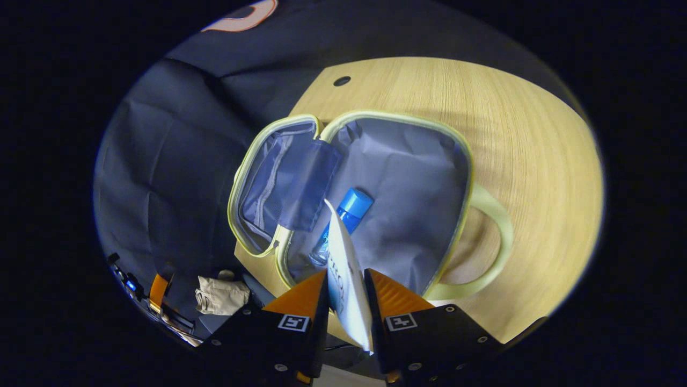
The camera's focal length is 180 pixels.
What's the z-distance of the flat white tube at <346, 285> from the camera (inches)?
About 3.7 in.

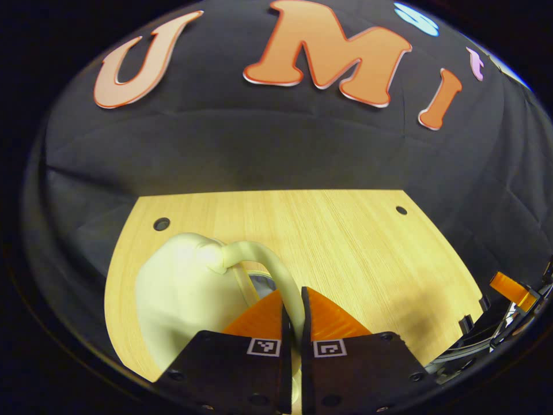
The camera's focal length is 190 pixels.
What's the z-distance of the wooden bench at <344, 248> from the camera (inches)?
About 20.7 in.

